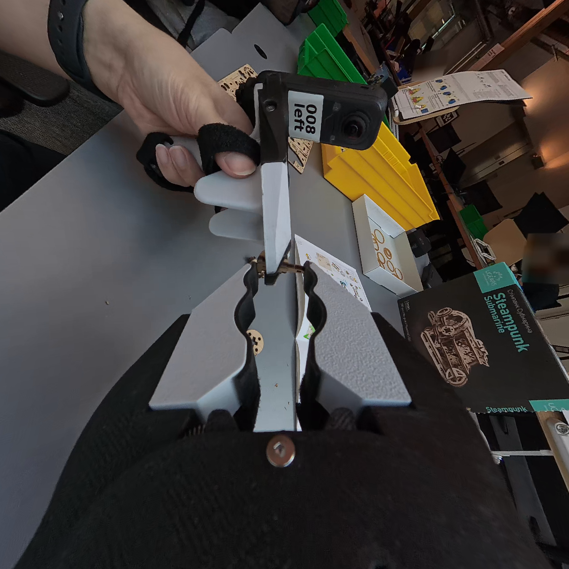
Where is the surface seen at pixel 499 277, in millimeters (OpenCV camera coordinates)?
(319, -10, 354)

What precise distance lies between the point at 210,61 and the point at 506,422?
5.224 ft

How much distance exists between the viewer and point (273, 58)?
0.578m

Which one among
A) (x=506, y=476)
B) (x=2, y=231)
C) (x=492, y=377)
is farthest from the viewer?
(x=506, y=476)

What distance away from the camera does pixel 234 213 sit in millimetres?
184

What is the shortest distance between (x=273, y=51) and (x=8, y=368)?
2.602 ft

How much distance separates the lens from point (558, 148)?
439.2 cm

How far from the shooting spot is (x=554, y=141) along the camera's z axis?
4420mm

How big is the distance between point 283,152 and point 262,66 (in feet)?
1.773

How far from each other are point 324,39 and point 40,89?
0.701 meters

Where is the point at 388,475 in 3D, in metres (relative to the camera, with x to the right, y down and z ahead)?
(0.020, 0.037, 0.047)

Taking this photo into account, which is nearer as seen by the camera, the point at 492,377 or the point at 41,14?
the point at 41,14

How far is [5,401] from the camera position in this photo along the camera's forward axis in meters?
0.122

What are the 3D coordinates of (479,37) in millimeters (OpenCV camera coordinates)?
(3791, -4805, 4638)

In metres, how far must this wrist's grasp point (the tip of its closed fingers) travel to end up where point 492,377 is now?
0.351

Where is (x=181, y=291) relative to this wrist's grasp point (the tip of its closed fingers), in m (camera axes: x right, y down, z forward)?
(-0.086, 0.019, 0.050)

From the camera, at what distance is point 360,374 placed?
7.0 cm

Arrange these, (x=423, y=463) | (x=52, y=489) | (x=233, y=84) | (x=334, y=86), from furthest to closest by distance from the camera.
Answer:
(x=233, y=84) → (x=334, y=86) → (x=52, y=489) → (x=423, y=463)

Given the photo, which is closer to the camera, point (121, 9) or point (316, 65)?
point (121, 9)

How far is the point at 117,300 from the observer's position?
6.73 inches

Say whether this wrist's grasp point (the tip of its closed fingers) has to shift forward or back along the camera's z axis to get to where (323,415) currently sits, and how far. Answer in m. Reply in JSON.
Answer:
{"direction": "forward", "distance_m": 0.069}

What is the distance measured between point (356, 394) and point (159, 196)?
0.787 ft

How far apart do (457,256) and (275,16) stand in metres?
1.995

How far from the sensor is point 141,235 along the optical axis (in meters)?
0.200

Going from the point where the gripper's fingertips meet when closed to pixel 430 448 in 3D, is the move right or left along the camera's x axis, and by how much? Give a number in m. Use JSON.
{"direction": "right", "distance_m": 0.035}

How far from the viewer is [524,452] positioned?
0.367 metres
